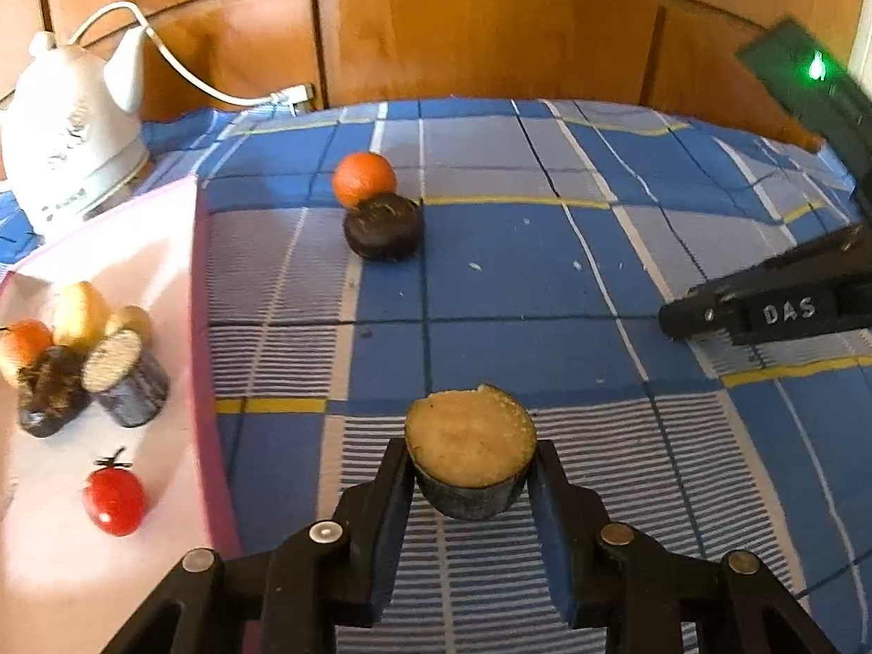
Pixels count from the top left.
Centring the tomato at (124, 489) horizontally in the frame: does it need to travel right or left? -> Right.
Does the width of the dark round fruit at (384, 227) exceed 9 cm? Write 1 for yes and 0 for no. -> 0
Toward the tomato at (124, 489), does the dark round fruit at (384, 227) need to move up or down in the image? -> Down.
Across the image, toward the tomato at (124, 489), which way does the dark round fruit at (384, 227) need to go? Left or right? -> Left.
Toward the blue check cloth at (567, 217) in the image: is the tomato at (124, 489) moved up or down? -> Up.
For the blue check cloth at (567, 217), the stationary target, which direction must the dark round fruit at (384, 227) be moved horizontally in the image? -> Right.
